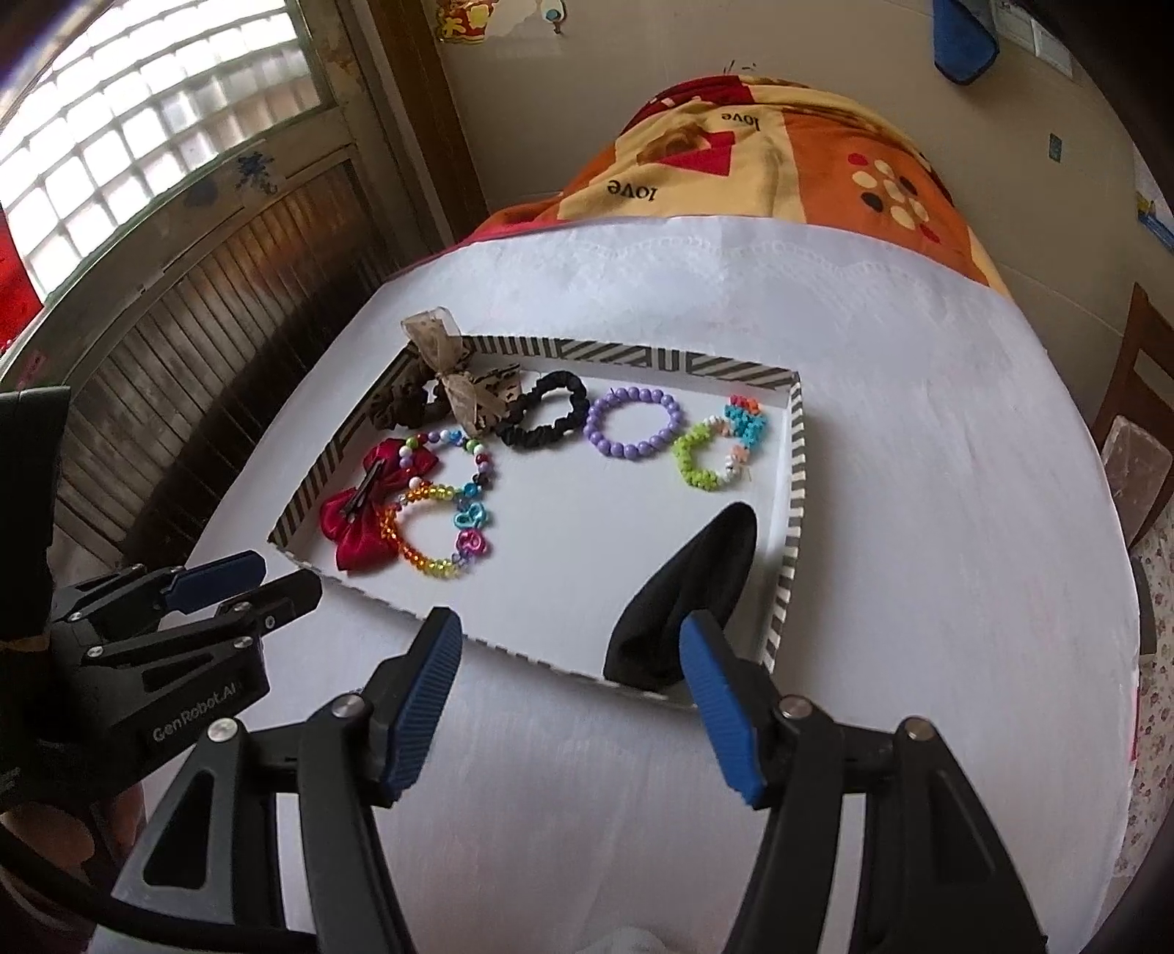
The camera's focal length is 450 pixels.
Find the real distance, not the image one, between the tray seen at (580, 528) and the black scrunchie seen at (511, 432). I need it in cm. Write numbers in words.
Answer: Nine centimetres
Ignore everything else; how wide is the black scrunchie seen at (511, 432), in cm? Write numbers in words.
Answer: Seven centimetres
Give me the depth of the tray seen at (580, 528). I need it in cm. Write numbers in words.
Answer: Twenty-eight centimetres
